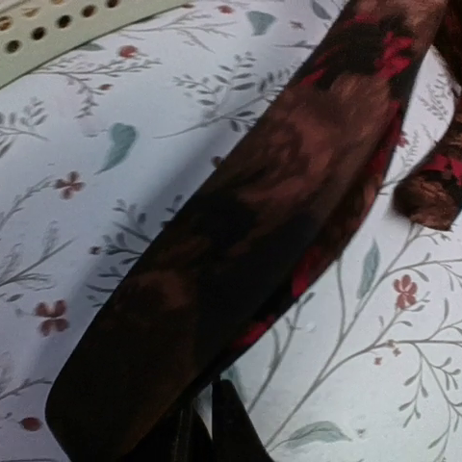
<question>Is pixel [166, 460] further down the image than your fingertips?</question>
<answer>yes</answer>
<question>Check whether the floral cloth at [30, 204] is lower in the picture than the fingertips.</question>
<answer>no</answer>
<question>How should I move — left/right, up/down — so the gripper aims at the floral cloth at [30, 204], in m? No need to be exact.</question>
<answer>left by 0.07, up by 0.04</answer>
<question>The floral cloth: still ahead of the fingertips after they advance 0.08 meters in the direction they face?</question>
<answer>no</answer>
